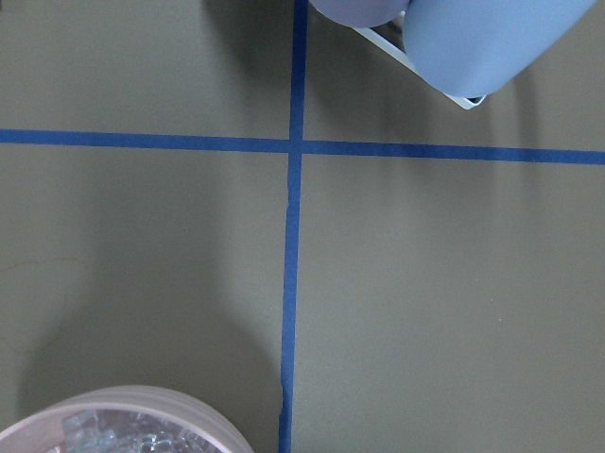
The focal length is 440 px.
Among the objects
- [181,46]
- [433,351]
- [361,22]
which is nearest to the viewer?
[361,22]

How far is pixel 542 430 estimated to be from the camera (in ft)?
1.137

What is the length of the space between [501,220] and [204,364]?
25.3 cm

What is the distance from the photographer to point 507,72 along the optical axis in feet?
0.780

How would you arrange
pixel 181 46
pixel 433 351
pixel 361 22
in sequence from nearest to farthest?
1. pixel 361 22
2. pixel 181 46
3. pixel 433 351

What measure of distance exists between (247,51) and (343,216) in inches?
5.55

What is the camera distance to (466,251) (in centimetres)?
33.5

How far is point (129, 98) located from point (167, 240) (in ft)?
0.353

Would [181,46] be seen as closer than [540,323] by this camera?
Yes

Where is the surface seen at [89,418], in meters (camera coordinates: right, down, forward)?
(-0.148, 0.134, 0.300)

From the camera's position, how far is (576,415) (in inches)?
13.64

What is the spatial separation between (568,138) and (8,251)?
1.412 feet

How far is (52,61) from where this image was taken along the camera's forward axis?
31.6 centimetres

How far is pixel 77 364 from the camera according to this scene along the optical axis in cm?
33.2

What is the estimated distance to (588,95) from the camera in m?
0.330

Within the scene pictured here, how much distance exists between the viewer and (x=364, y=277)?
334 millimetres

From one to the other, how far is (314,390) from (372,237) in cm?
12.7

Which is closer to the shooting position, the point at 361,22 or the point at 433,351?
the point at 361,22

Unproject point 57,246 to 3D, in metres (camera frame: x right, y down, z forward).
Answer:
(-0.184, 0.016, 0.326)

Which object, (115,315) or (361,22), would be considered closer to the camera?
(361,22)

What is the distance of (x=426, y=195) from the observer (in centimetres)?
33.2

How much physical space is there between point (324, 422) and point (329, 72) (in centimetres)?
26.8

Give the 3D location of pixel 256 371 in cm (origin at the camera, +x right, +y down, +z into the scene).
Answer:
(-3.6, 11.3, 33.6)
